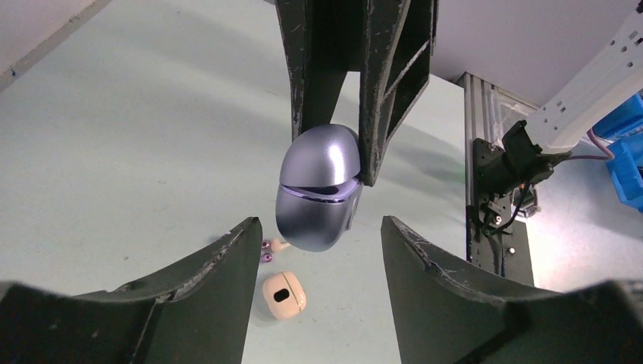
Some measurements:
<question>What distance separates the point at (52, 312) from the camera?</question>
<answer>3.9 centimetres.</answer>
<question>Is the point at (585, 219) nearer the camera than the point at (101, 98), or is it the reverse?</question>
<answer>The point at (101, 98).</answer>
<question>what is distance of the point at (154, 108) to the camera</question>
<answer>48.3 centimetres.</answer>
<question>How far off is the point at (511, 117) from whoever took this picture?</question>
<answer>74.9 centimetres.</answer>
<question>camera distance: the point at (79, 69) less than the point at (616, 272)? Yes or no?</question>
<answer>Yes.</answer>
<question>How far apart are the point at (79, 69) and the point at (52, 312) in real space, point to point?</question>
<answer>58.0 centimetres.</answer>
<question>How far would I have to move to get from the point at (154, 108) to the point at (616, 272) in a straight line?</question>
<answer>85.4 centimetres.</answer>
